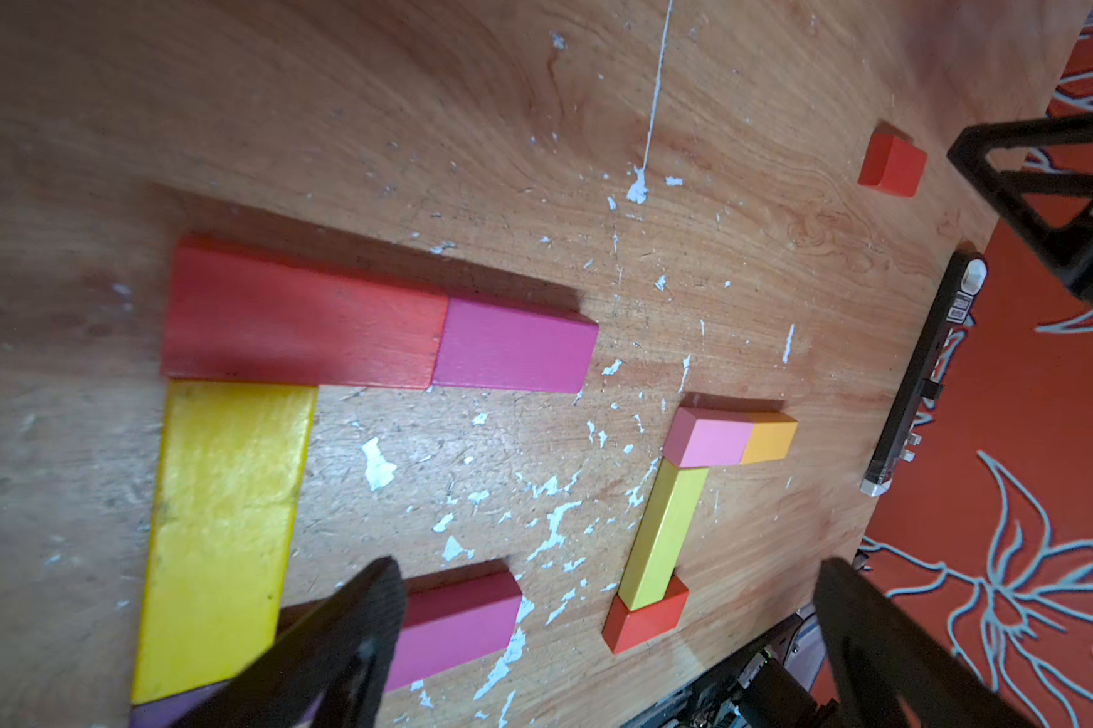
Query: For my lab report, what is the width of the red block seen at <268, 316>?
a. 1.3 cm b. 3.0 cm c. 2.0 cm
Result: b
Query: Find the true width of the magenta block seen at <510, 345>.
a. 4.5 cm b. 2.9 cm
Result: b
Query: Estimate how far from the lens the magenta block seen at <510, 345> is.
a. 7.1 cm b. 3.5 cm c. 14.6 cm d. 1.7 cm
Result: c
